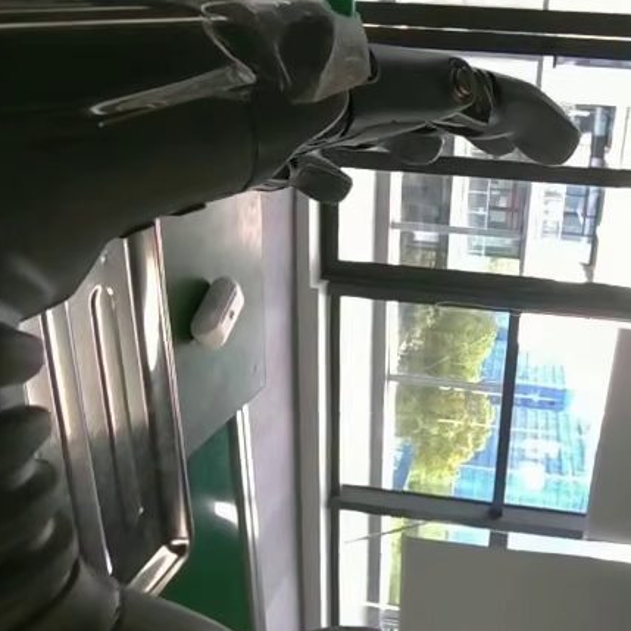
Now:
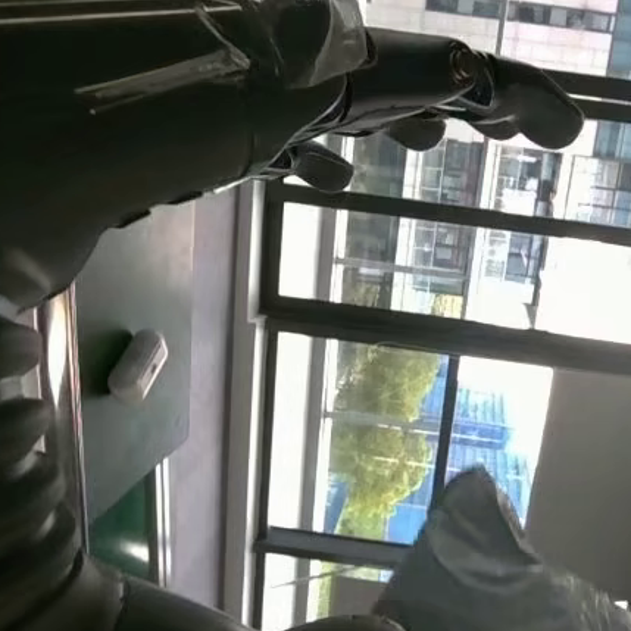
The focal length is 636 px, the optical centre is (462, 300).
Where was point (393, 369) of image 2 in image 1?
[452, 334]
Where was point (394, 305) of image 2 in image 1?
[451, 266]
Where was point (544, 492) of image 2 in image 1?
[609, 447]
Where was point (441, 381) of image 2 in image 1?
[501, 344]
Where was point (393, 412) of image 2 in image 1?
[455, 374]
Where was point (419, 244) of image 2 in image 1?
[473, 208]
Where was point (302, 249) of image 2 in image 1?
[358, 215]
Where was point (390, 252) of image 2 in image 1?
[444, 216]
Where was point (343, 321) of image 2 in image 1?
[402, 283]
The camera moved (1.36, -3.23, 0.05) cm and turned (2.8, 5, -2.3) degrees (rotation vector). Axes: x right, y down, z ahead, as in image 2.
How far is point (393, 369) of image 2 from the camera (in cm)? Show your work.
In image 1: (452, 334)
Lens distortion: small
Corrected for the turn = (452, 334) rotated by (-2.8, -5, 2.3) degrees = (394, 364)
Disparity in y = 364 - 369 = -5 px, too small to triangulate
Depth by eye ≈ 227.9 cm
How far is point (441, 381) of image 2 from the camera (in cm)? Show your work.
In image 1: (501, 344)
Lens distortion: small
Corrected for the turn = (501, 344) rotated by (-2.8, -5, 2.3) degrees = (443, 376)
Disparity in y = 376 - 381 = -5 px, too small to triangulate
Depth by eye ≈ 225.8 cm
